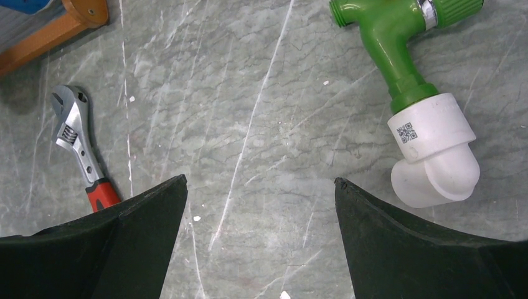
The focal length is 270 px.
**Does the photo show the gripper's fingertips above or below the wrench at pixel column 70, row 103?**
below

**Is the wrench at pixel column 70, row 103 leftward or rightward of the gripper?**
left

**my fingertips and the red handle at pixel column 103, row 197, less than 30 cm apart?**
yep

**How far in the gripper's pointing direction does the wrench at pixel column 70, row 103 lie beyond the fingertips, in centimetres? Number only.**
14.7

